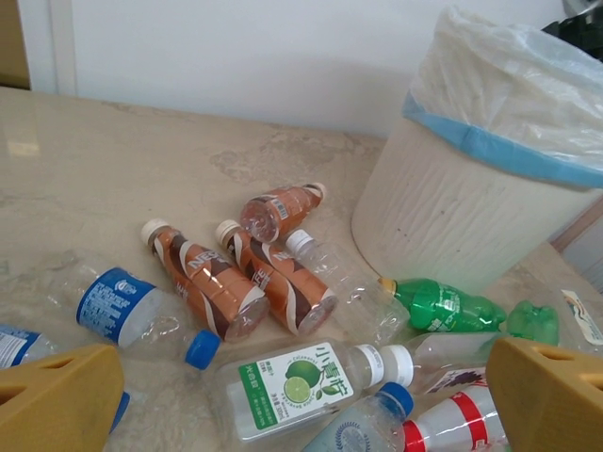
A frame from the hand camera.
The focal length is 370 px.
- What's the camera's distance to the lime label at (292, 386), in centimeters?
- Estimated at 31 centimeters.
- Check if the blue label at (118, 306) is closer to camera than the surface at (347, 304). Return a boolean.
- True
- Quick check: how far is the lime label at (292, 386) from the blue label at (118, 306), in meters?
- They're about 0.16 meters apart.
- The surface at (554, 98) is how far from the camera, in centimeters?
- Maybe 30 centimeters.
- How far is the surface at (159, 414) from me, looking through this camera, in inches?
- The depth is 12 inches.
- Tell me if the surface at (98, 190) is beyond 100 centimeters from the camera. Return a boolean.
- False
